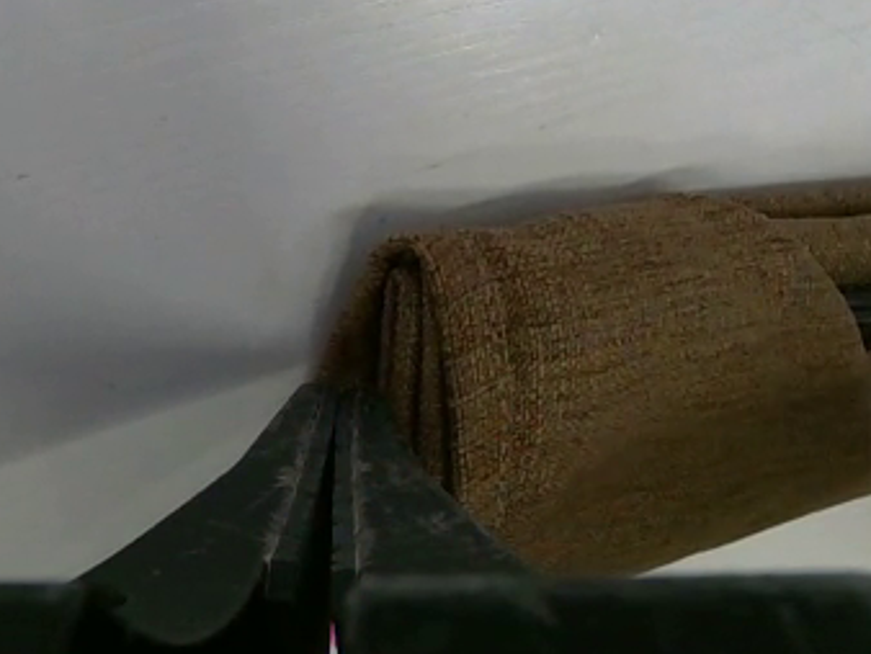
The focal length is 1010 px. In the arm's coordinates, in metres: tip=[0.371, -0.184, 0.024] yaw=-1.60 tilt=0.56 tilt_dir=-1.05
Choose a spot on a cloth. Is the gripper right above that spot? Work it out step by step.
Cloth: at (637, 384)
Spot straight below the gripper: (305, 356)
Error right in the image ≈ 0.049 m
Error up in the image ≈ -0.008 m
Image right, in the arm's axes = (cos(yaw), sin(yaw)) = (cos(-1.60), sin(-1.60)) = (-0.029, -1.000)
Image up, in the arm's axes = (-sin(yaw), cos(yaw)) = (1.000, -0.029)
Move = error right × image right + error up × image up = 0.049 × (-0.029, -1.000) + (-0.008) × (1.000, -0.029) = (-0.009, -0.049) m
Target = tip + move = (0.371, -0.184) + (-0.009, -0.049) = (0.362, -0.233) m
Distance to move = √((-0.009)² + (-0.049)²) = 0.050 m
Lined up (within 0.02 m)? 0.050 ≥ 0.02, so no
